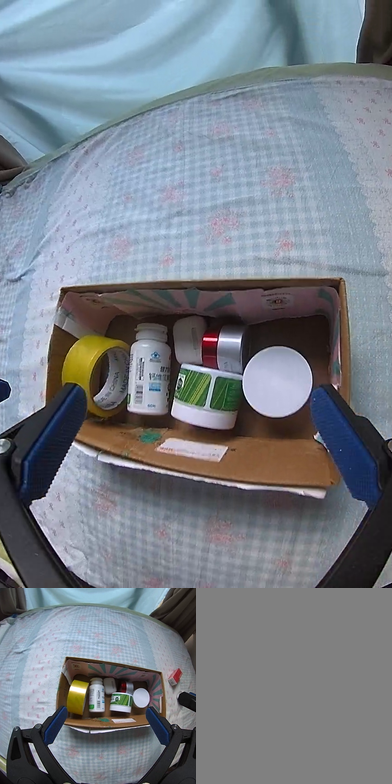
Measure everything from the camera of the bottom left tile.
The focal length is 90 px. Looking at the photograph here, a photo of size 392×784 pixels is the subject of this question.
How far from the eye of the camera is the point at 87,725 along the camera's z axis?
205 millimetres

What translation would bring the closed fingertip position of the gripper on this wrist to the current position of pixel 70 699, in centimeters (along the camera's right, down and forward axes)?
(-8.0, 0.8, 8.5)

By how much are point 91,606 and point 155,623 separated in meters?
0.462

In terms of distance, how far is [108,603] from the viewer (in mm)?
599

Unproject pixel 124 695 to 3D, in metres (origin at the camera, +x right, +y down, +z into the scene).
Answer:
(0.076, 0.028, 0.263)

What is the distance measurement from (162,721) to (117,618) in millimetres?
555

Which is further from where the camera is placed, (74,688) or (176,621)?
(176,621)

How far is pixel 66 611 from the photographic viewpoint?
403mm

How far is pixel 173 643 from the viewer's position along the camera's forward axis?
1.455 ft

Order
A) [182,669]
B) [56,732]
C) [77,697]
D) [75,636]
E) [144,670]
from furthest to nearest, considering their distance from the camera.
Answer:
[182,669] > [75,636] > [144,670] > [77,697] > [56,732]

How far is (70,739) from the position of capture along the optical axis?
0.270 m

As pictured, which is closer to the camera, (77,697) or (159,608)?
(77,697)

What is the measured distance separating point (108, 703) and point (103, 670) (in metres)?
0.113

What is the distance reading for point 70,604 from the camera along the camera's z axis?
0.421m

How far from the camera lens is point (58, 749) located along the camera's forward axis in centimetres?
25.4

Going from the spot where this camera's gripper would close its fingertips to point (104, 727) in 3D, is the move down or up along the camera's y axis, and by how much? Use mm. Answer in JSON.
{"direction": "down", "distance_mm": 72}

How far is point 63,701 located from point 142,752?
357mm

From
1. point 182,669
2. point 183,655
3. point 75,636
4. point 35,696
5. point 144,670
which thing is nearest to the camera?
point 144,670

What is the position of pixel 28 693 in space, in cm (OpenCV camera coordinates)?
(-27.4, 3.5, 28.8)

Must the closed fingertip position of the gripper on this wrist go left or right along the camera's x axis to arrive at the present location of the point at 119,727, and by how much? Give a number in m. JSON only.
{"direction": "right", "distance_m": 0.038}

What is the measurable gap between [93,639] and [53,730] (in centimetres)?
38.5

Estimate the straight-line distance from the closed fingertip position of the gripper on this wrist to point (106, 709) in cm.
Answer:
18.7

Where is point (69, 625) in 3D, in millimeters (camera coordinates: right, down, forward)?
(-152, -303, 382)

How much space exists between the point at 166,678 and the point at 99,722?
0.391 m

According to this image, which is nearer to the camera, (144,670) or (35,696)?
(144,670)

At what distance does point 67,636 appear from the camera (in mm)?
364

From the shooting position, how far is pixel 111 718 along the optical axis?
0.274 meters
